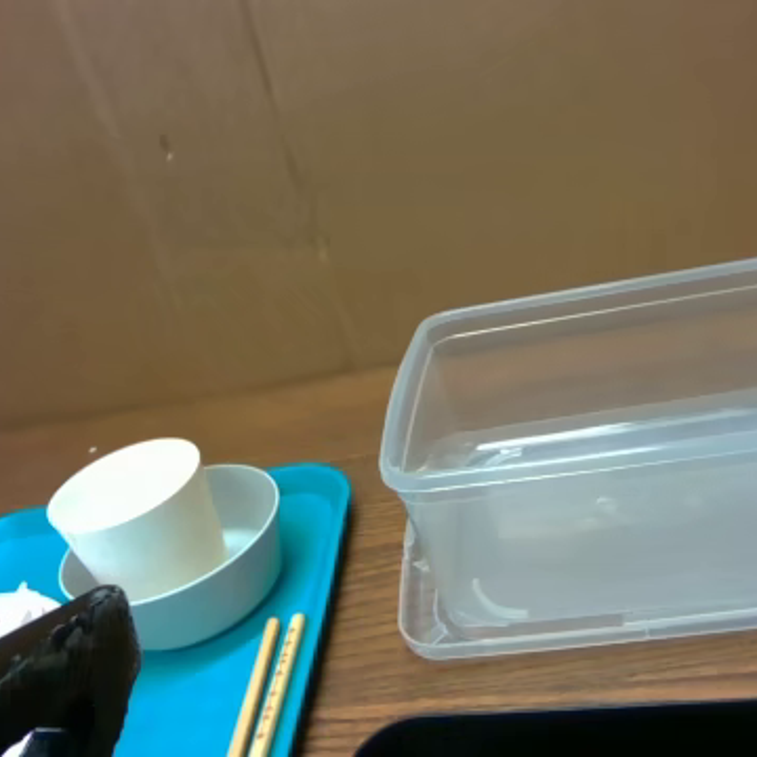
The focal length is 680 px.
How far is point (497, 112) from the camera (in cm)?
54.7
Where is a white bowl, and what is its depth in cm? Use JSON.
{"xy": [181, 617], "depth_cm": 33.6}
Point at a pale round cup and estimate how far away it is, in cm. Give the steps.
Pixel: (135, 522)
Edge pixels: (73, 549), (209, 494)
Size in the image = sqrt((209 - 73)^2 + (549 - 494)^2) = 147 px
Physical size ≈ 6.8 cm
Distance from the camera = focal length * physical size / size in the image = 680 * 6.8 / 147 = 31.5 cm
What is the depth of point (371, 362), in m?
0.653
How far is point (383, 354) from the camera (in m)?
0.649
